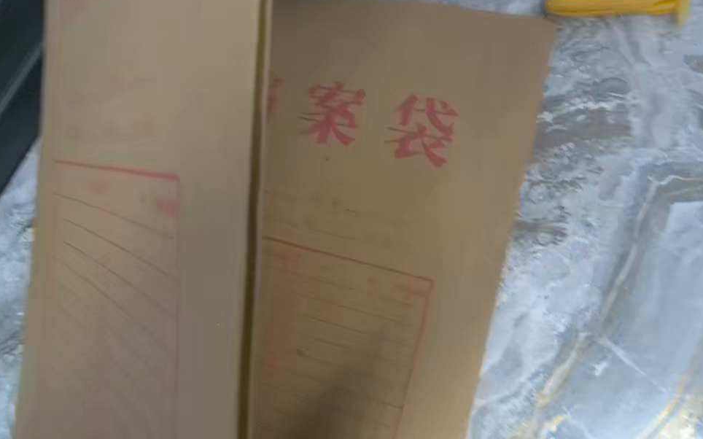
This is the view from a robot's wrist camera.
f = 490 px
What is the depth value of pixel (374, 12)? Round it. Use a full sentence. The distance from the camera to pixel (374, 12) is 32 centimetres.
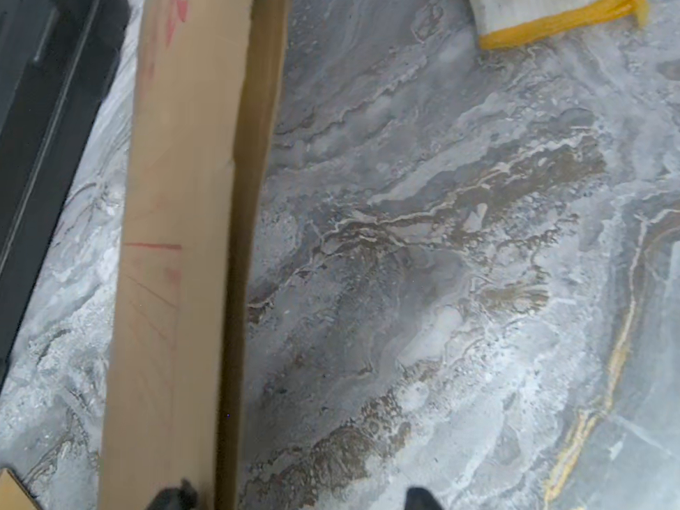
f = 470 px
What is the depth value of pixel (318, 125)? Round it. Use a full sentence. The distance from the camera to pixel (318, 125) is 28 centimetres.
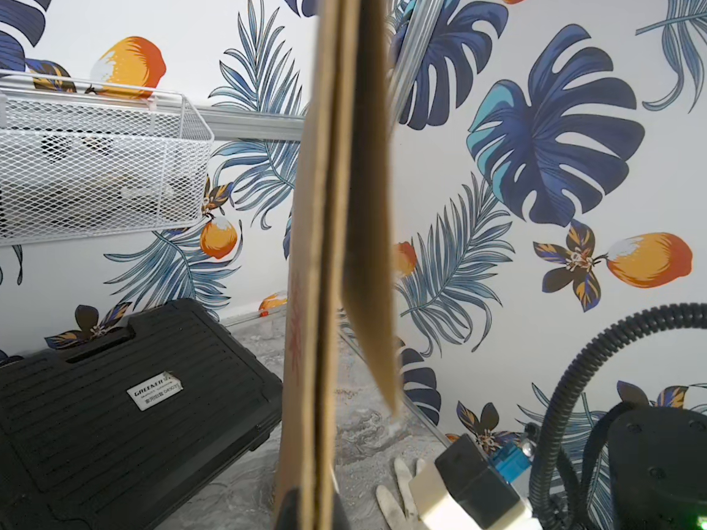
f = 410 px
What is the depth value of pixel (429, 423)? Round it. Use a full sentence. The distance from the camera to pixel (429, 423) is 82 centimetres.
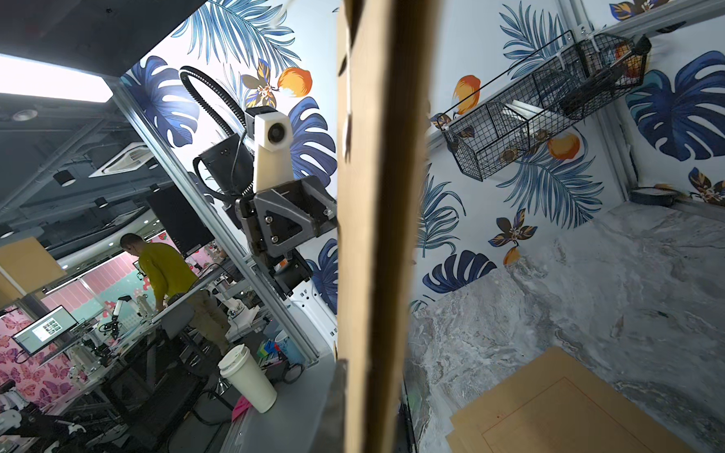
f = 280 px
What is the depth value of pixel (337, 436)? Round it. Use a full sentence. The distance from the camera to pixel (337, 436) is 6 centimetres.
